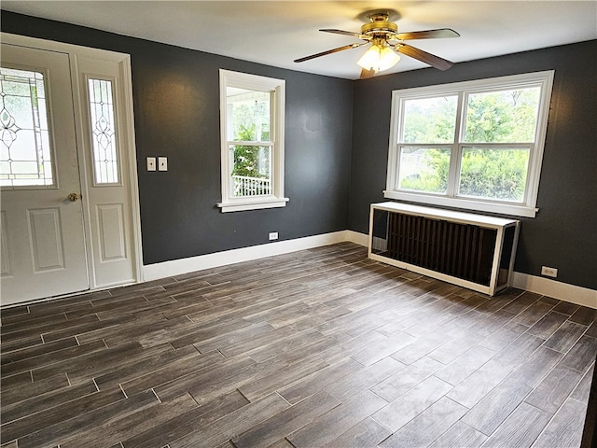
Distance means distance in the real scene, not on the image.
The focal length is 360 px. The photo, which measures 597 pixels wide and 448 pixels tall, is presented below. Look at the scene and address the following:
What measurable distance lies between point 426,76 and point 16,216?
4614mm

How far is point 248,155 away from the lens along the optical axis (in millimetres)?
4617

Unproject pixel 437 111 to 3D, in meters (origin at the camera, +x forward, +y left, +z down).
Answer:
(4.53, -1.75, -1.41)

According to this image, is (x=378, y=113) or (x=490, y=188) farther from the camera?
(x=378, y=113)

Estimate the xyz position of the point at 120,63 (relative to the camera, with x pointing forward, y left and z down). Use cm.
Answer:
(344, 169, -152)

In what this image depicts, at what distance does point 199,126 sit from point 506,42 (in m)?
3.17

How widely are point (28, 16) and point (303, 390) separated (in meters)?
3.60

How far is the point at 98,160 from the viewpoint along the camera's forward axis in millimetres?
3455

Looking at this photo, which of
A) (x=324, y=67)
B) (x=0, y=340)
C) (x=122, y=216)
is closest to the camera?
(x=0, y=340)

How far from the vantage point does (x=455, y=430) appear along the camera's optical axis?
6.21 ft

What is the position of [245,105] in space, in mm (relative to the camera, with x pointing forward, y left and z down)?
(4539, 661, -1491)

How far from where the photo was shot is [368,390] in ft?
7.22

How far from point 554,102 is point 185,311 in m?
4.03

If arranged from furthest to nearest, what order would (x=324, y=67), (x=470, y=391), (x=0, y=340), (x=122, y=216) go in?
(x=324, y=67) → (x=122, y=216) → (x=0, y=340) → (x=470, y=391)

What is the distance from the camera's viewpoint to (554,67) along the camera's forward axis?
138 inches

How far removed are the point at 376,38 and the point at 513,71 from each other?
6.26 ft

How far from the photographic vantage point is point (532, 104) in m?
3.73

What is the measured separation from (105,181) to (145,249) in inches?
31.5

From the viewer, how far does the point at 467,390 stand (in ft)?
7.29

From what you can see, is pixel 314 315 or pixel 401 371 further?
pixel 314 315

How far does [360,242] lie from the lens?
5.67 m

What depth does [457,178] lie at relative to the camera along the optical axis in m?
4.39
